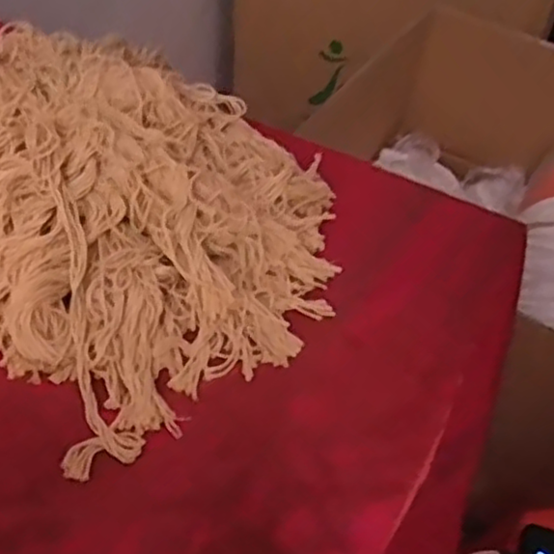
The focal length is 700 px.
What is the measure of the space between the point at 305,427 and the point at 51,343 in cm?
16.7

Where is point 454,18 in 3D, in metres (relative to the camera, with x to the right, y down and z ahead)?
(0.275, -0.397, 1.144)

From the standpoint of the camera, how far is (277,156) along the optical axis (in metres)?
0.553

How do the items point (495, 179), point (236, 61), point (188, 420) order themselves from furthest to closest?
1. point (236, 61)
2. point (495, 179)
3. point (188, 420)

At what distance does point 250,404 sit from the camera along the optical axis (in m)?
0.430

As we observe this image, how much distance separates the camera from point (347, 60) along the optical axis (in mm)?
1599

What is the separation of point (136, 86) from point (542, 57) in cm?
74.7

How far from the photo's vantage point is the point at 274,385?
443 mm

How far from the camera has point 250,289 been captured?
0.487 meters

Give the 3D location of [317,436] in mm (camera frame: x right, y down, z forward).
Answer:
(25, 99, 423)

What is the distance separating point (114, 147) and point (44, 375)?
0.516 ft

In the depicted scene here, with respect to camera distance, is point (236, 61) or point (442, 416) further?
point (236, 61)

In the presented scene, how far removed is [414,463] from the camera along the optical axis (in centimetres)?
41.7

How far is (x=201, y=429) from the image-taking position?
414 mm

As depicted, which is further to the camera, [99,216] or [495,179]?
[495,179]

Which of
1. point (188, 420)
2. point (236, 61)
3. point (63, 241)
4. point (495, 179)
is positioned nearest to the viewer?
point (188, 420)

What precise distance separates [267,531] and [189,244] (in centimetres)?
19.6

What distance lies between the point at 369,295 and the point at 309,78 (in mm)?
1358

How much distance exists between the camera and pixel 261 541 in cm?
37.0

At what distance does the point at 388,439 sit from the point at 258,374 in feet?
0.302

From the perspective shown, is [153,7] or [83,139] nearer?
[83,139]

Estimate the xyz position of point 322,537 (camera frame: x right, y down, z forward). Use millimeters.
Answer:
(26, 145, 377)

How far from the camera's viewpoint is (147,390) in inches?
16.60
